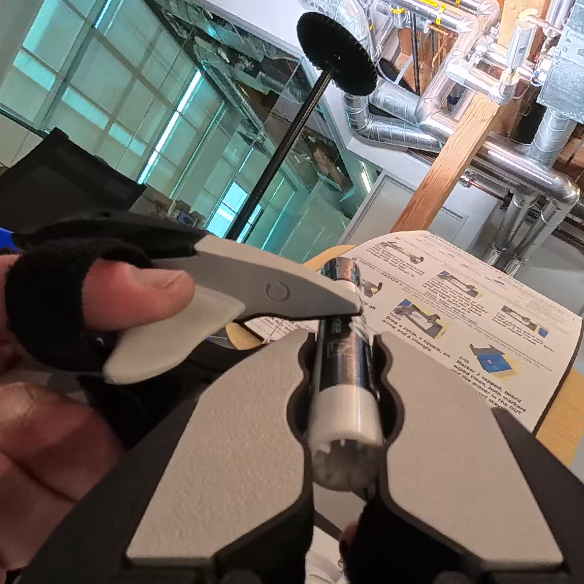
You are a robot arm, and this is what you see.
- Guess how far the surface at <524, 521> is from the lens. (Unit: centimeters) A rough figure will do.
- 6 cm
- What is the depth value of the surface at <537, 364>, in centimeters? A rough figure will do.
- 39 cm
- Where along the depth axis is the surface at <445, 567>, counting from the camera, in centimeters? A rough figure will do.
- 6 cm
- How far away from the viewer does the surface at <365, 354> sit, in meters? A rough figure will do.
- 0.12 m
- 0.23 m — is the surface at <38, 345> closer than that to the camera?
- Yes
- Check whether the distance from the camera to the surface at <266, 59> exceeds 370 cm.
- Yes
